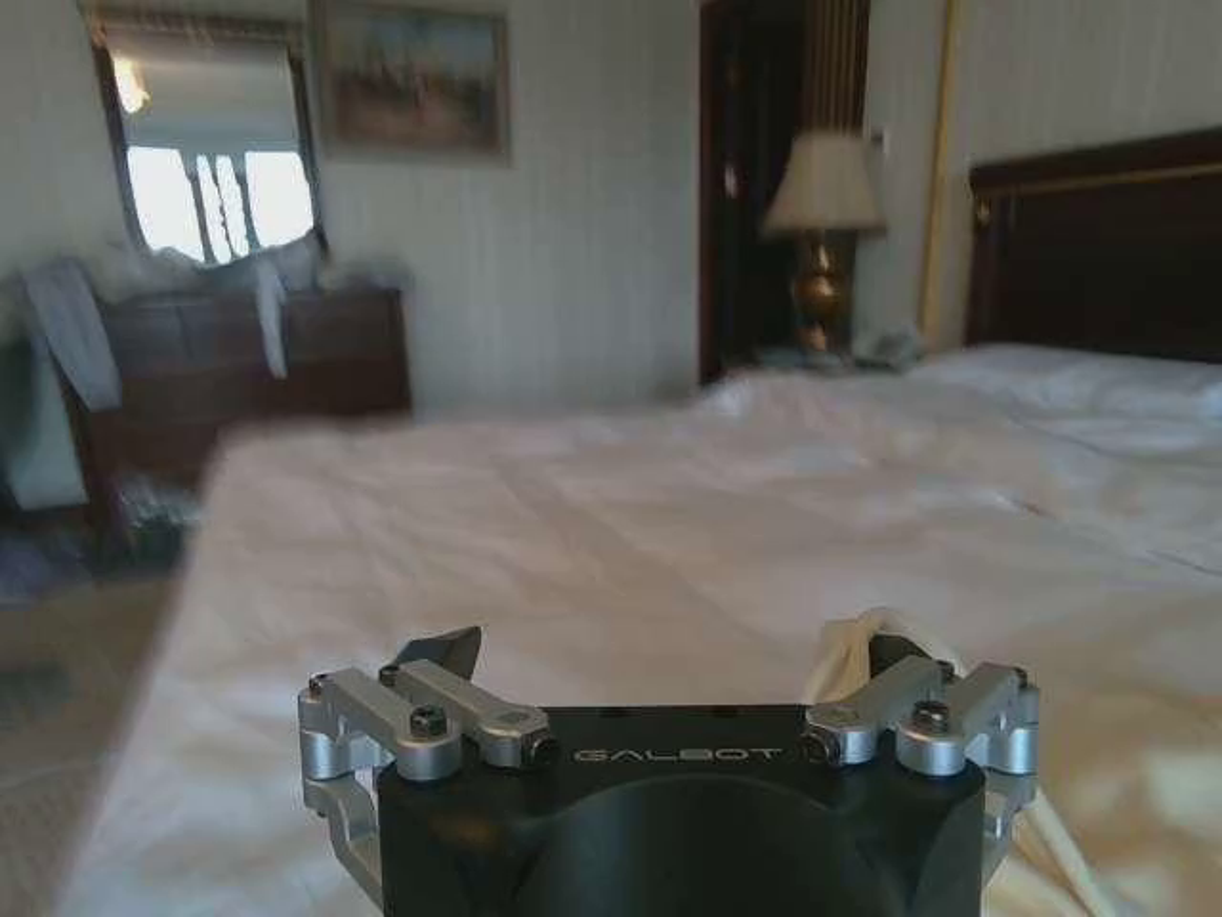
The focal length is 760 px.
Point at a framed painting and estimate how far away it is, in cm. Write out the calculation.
Pixel: (413, 77)
Edge pixels: (319, 74), (507, 81)
Apparent size = √((507 - 319)² + (81 - 74)²) = 188 px
Actual size ≈ 79.0 cm
Depth = focal length × actual size / apparent size = 760 × 79.0 / 188 = 319.4 cm
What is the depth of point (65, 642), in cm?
204.2
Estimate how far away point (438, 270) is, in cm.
341.7
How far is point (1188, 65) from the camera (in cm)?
174.6
